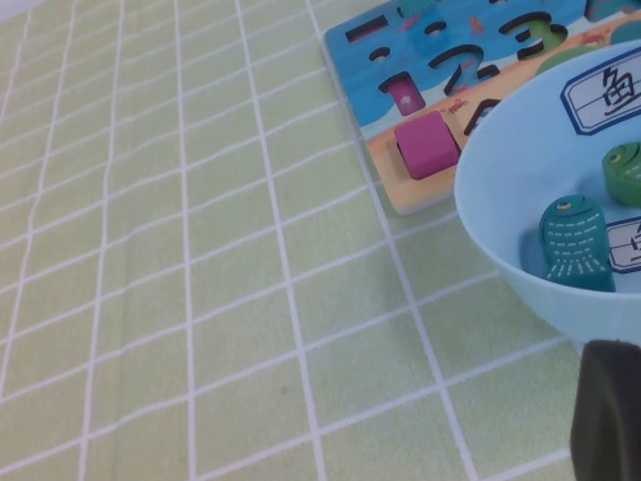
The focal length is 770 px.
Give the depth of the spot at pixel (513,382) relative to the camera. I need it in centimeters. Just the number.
30.1

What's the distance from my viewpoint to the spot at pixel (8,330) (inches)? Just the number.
16.9

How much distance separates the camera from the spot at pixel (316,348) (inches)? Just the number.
13.6

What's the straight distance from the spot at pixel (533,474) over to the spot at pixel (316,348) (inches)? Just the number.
4.4

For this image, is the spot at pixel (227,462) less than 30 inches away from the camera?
Yep.

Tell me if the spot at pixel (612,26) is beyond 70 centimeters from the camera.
Nope.

